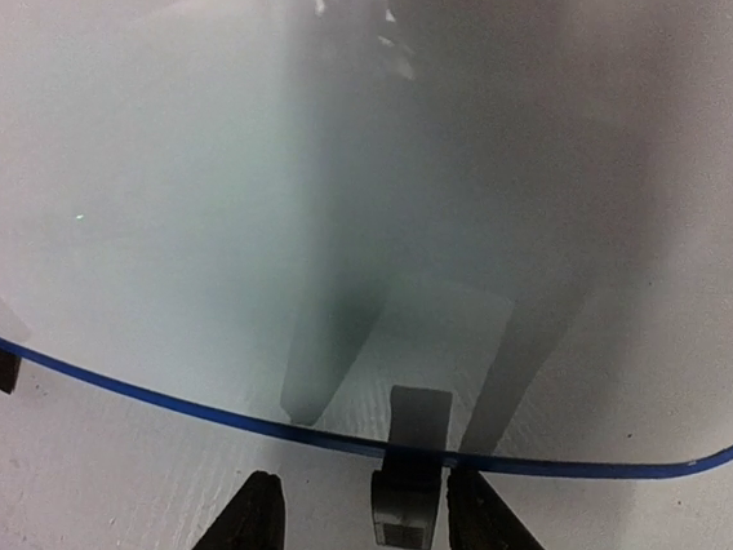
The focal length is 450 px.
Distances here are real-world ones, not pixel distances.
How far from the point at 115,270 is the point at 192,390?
54mm

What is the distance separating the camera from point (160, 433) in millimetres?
122

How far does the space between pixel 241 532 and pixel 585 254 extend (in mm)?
115

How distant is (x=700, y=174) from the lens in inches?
4.79

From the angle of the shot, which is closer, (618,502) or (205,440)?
(618,502)

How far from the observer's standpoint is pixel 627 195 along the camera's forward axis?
12.4 centimetres

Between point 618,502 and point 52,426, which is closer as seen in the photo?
point 618,502

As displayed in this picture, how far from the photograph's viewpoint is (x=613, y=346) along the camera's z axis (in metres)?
0.113

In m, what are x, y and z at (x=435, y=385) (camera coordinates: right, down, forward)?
(0.019, 0.030, 0.117)

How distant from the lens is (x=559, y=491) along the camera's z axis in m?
0.103

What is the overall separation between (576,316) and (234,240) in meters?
0.106

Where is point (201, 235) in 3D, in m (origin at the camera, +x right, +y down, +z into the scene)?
(-0.054, -0.013, 0.140)

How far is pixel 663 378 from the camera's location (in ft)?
0.352

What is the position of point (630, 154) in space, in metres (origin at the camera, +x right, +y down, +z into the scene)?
(0.086, -0.039, 0.124)

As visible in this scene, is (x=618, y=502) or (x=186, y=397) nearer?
(x=618, y=502)

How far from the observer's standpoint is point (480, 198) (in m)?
0.128

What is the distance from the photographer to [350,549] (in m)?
0.106

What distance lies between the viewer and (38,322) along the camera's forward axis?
0.140 m

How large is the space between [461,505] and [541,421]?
39 mm

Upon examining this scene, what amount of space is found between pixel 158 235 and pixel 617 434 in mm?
158

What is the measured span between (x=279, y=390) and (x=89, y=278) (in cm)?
8.5
